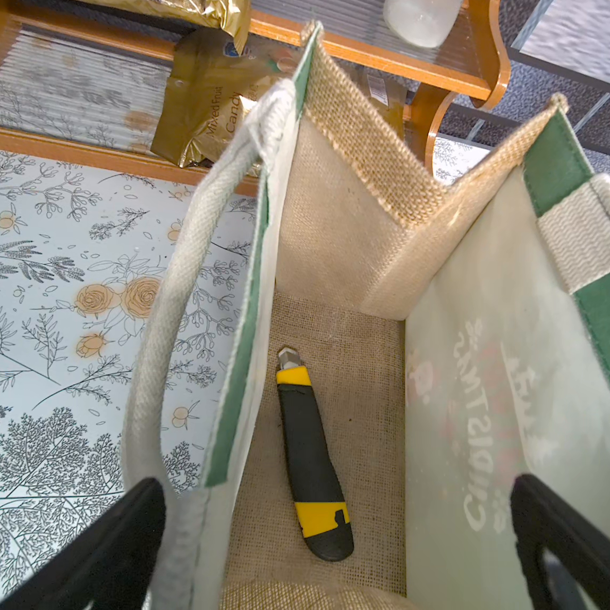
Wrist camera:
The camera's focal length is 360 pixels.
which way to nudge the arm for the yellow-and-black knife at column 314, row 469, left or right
left
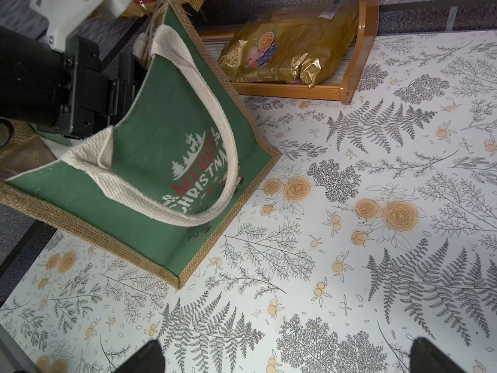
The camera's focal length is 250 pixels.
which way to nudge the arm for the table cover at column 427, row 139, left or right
right
